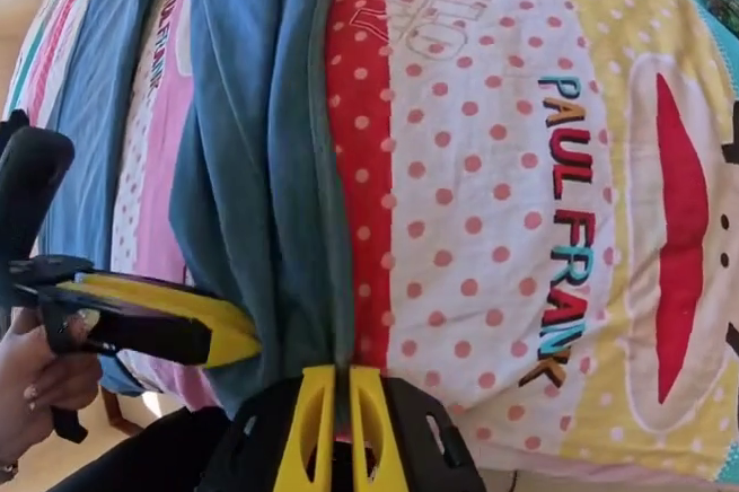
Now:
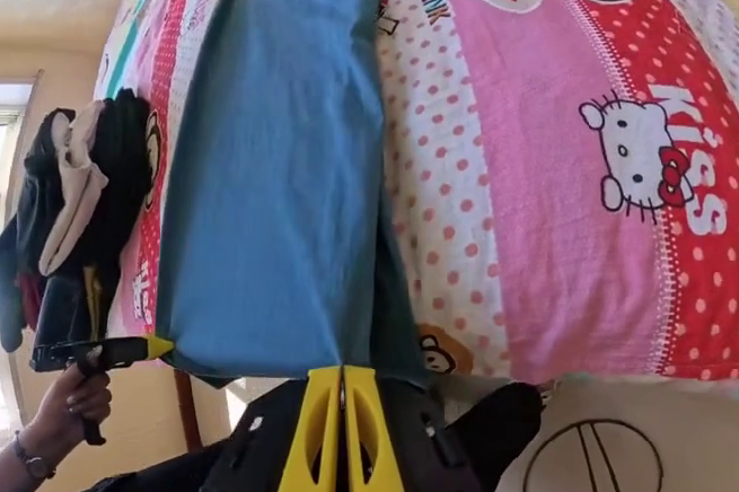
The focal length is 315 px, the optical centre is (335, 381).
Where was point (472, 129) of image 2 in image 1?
[136, 223]
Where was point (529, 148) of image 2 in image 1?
[154, 243]
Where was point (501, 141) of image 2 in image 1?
[145, 236]
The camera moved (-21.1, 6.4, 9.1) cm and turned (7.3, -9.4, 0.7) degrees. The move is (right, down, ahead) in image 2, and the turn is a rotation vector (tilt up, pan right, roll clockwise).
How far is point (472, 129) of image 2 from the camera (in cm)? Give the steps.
Same point in image 1: (136, 223)
Lens distortion: too large to triangulate
Depth by eye ≈ 15.2 cm
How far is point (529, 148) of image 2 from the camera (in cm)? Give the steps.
Same point in image 1: (154, 243)
Lens distortion: too large to triangulate
Depth by eye ≈ 13.4 cm
